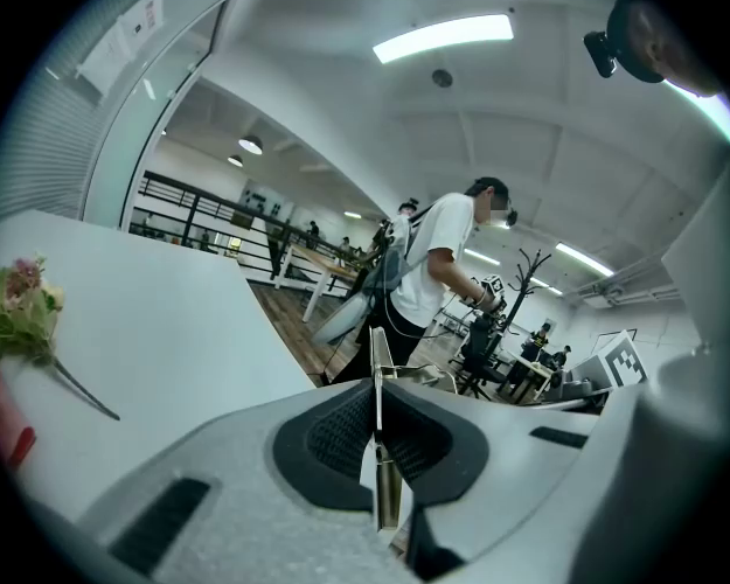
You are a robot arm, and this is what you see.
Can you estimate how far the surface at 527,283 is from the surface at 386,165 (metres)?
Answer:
Around 3.081 metres, point to point.
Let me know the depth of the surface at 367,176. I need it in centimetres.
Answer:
Roughly 275.8 centimetres.
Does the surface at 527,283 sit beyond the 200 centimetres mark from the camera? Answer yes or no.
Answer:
no
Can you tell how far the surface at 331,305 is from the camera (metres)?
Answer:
Somewhere near 2.840 metres.
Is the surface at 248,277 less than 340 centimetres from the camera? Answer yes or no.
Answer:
yes
